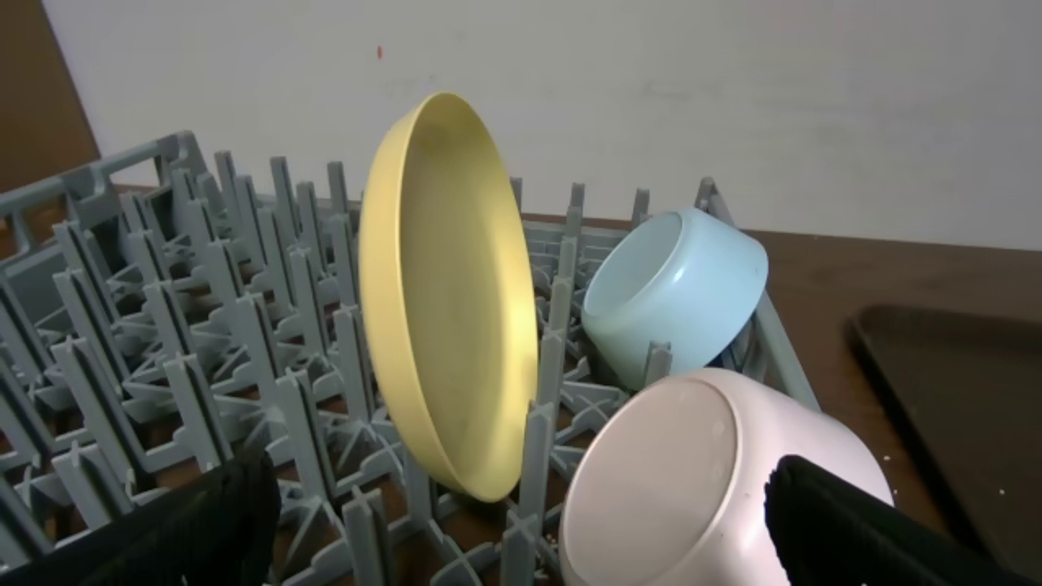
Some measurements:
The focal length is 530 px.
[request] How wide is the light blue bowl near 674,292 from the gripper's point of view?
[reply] The light blue bowl near 674,292: about 10 centimetres.
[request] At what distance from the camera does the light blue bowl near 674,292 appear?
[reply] The camera is 27 centimetres from the light blue bowl near 674,292.
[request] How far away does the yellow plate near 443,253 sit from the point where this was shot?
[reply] It's roughly 26 centimetres from the lens.
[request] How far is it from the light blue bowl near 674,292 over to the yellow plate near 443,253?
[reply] I get 12 centimetres.
